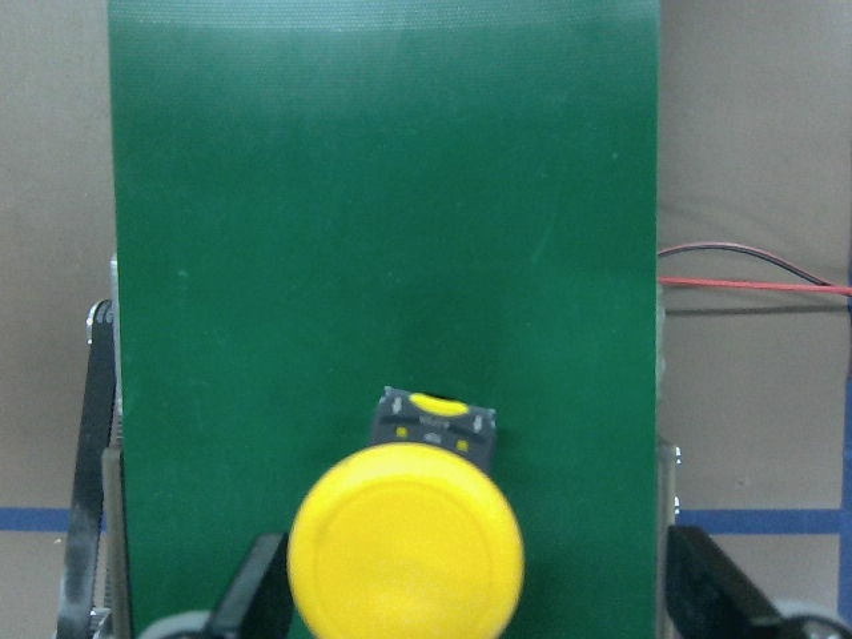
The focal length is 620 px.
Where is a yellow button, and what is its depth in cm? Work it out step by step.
Location: (406, 551)
Endpoints: (290, 541), (521, 541)
Span in pixels = 521 - 290 = 231 px
Actual span ≈ 5.0 cm
Depth = focal length * actual span / span in pixels = 620 * 5.0 / 231 = 13.4 cm
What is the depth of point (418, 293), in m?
0.171
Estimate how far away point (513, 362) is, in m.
0.170
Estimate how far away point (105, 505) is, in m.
0.178
